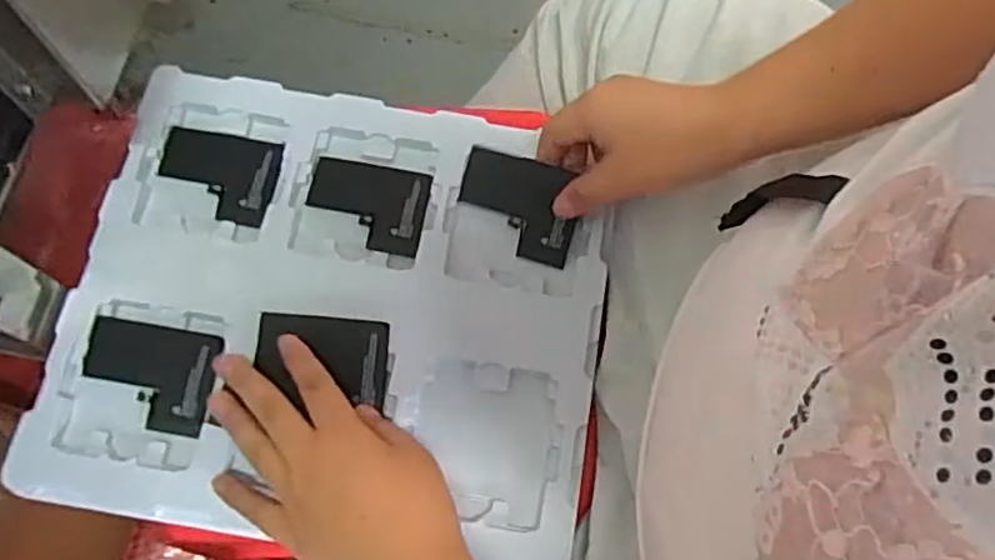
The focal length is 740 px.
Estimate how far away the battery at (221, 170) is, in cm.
48.2
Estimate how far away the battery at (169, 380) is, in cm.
43.7
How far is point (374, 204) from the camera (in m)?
0.477
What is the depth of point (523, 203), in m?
0.472
